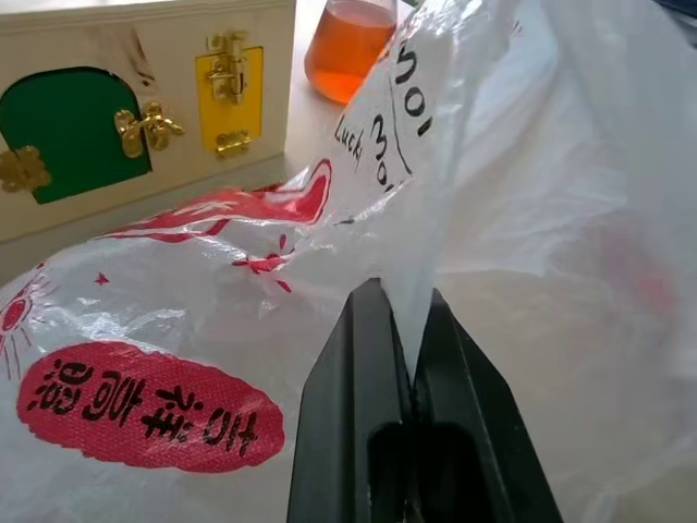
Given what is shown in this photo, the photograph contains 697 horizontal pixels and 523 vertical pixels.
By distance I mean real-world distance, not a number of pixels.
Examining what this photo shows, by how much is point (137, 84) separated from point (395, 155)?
0.173m

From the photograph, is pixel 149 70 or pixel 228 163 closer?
pixel 149 70

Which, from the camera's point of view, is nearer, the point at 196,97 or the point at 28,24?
the point at 28,24

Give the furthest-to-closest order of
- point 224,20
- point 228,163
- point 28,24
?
point 228,163 > point 224,20 > point 28,24

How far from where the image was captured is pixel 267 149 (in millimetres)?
305

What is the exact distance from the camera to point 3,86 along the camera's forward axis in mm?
178

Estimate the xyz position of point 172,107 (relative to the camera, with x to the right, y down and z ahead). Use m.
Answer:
(-0.098, -0.087, 0.235)

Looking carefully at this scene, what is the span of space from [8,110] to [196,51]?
90 mm

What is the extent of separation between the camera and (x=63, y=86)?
193 mm

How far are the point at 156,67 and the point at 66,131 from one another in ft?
0.176

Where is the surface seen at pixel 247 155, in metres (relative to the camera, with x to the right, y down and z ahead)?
(-0.070, -0.075, 0.297)

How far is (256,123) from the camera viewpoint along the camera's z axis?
28.3cm

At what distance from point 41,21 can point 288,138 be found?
6.90 inches

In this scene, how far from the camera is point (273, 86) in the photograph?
10.64 inches

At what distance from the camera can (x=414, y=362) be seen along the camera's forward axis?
0.066 meters

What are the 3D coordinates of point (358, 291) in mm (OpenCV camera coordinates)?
(2, 5, 81)

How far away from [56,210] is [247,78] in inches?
5.14

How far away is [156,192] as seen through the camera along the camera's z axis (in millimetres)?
266

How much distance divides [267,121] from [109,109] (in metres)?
0.101

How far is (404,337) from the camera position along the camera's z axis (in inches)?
2.76

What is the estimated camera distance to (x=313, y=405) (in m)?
0.062

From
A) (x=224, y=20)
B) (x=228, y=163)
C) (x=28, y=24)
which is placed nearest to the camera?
(x=28, y=24)

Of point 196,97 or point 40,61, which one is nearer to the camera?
point 40,61
